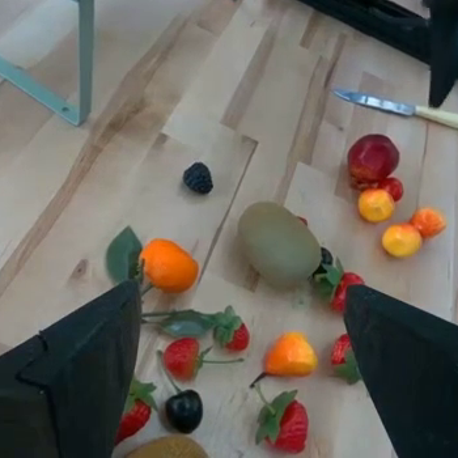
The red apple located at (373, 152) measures 46 millimeters across.
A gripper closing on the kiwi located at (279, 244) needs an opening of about 71 millimeters.
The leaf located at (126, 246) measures 34 millimeters across.
